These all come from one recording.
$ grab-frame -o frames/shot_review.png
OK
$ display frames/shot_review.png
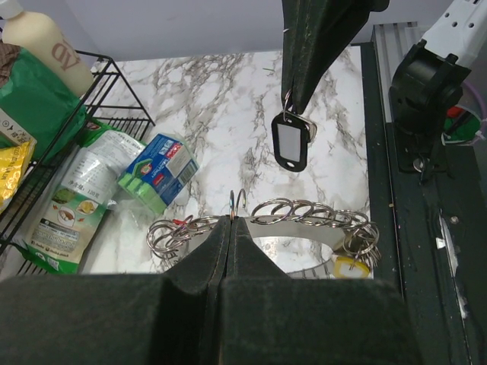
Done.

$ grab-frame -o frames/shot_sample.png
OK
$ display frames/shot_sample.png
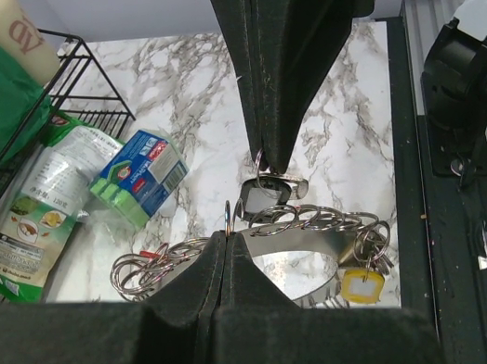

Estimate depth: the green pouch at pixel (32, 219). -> 45.6 cm
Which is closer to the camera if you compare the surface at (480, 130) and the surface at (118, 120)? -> the surface at (480, 130)
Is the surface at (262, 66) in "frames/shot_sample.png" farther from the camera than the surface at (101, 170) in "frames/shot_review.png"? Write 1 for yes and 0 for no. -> 0
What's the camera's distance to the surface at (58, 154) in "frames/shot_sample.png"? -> 48.9 cm
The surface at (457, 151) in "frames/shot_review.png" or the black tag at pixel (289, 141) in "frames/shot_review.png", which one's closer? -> the black tag at pixel (289, 141) in "frames/shot_review.png"
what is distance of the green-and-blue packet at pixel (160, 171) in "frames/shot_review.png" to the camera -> 48.3 cm
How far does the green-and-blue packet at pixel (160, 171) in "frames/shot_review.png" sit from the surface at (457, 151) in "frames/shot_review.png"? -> 48.5 cm
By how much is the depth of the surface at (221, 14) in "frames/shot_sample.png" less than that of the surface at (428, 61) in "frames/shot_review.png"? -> 27.1 cm
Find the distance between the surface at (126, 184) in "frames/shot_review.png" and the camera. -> 48.3 cm
